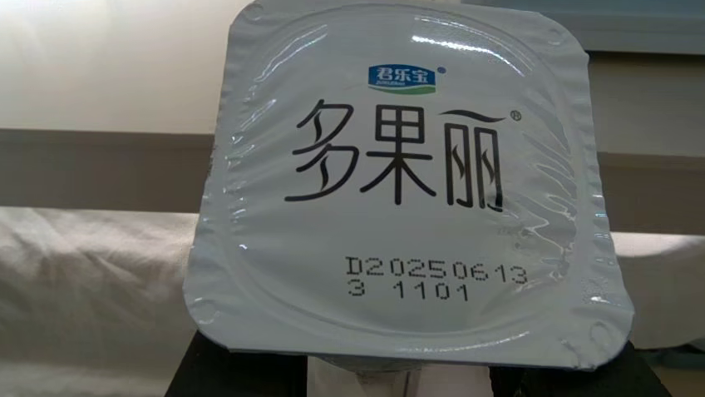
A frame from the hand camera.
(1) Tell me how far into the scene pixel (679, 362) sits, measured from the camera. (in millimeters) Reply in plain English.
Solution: Along the camera's viewing axis, pixel (679, 362) is 836 millimeters out.
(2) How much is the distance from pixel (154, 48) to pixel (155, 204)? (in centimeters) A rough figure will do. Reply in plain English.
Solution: The distance of pixel (154, 48) from pixel (155, 204) is about 17 centimeters.
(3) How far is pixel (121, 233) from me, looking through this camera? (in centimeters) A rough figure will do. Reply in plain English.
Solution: Pixel (121, 233) appears at a camera distance of 80 centimeters.
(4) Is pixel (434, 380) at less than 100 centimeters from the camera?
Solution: Yes.
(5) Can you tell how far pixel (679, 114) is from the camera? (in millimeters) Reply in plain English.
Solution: Along the camera's viewing axis, pixel (679, 114) is 485 millimeters out.
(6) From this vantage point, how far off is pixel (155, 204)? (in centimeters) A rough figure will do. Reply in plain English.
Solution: From the lens, pixel (155, 204) is about 51 centimeters away.
